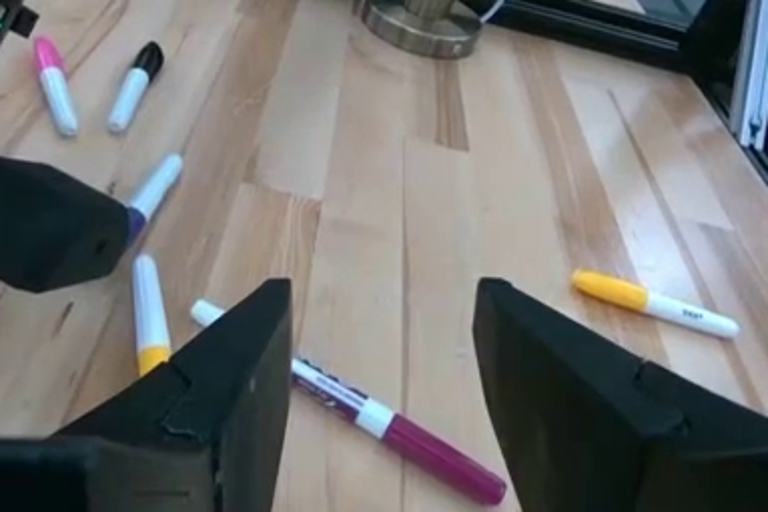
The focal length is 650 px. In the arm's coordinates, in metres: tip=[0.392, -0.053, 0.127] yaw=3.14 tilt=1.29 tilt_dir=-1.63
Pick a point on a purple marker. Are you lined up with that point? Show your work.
Purple marker: pixel (398, 422)
Spot straight below the gripper: below the image
Gap right in the image ≈ 0.038 m
Gap up in the image ≈ 0.066 m
Image right, in the arm's axes = (cos(yaw), sin(yaw)) = (cos(3.14), sin(3.14)) = (-1.000, 0.002)
Image up, in the arm's axes = (-sin(yaw), cos(yaw)) = (-0.002, -1.000)
Move = gap right × image right + gap up × image up = 0.038 × (-1.000, 0.002) + 0.066 × (-0.002, -1.000) = (-0.038, -0.066) m
Goal = tip + move = (0.392, -0.053) + (-0.038, -0.066) = (0.354, -0.119) m
Length of the move = √((-0.038)² + (-0.066)²) = 0.076 m
Lined up (within 0.02 m)? 0.076 ≥ 0.02, so no
